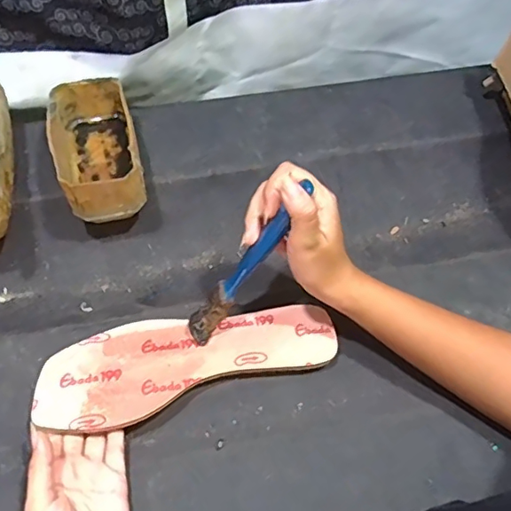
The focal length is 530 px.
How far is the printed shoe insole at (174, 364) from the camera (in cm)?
43.8
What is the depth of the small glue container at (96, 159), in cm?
50.9
